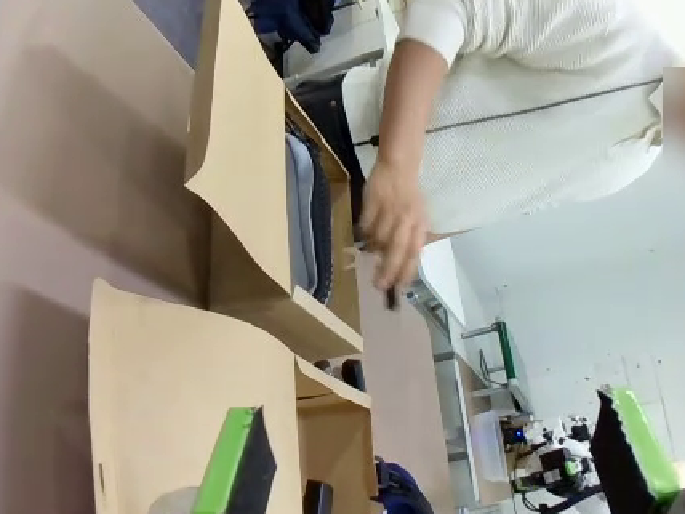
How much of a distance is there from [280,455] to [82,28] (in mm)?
371

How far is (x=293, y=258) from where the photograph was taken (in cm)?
54.6

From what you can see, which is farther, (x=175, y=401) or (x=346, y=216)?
(x=346, y=216)

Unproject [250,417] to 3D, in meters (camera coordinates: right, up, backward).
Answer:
(-0.021, -0.036, -0.128)

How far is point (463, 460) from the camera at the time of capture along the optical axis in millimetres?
2135

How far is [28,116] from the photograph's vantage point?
35.4 cm

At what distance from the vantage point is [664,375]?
3.521 meters

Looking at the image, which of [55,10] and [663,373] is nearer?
[55,10]

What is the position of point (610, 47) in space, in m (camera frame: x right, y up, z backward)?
(0.403, 0.325, -0.782)

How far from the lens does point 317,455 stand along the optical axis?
60.3 cm

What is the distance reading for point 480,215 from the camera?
97.1 centimetres

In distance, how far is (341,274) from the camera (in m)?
0.689

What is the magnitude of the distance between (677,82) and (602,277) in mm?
3602

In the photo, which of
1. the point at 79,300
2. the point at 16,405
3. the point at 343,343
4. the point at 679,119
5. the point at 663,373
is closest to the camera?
the point at 16,405

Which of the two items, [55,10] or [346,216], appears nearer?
[55,10]

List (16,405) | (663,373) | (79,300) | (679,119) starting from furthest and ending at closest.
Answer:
(663,373), (679,119), (79,300), (16,405)

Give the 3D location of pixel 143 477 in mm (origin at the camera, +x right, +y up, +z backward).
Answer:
(-109, -117, -286)

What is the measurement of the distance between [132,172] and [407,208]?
37.1cm

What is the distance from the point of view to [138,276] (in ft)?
1.440

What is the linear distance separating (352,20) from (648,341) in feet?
9.803

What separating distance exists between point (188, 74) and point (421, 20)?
366 millimetres

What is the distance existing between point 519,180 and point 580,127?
133mm

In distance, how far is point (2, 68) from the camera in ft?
1.099
